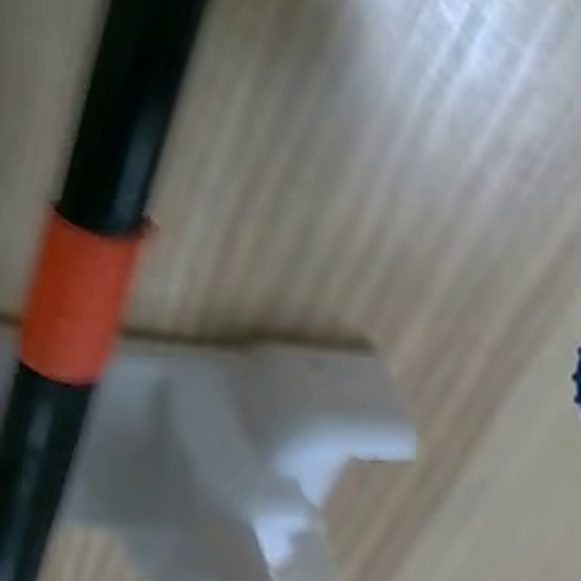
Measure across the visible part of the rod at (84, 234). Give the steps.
Real size ≈ 1.1 cm
Edges: (49, 224), (136, 249)
Size in pixels = √((136 − 49)² + (249 − 224)²) = 91 px
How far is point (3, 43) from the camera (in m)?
0.128
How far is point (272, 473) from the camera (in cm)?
15.5
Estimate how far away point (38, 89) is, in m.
0.133
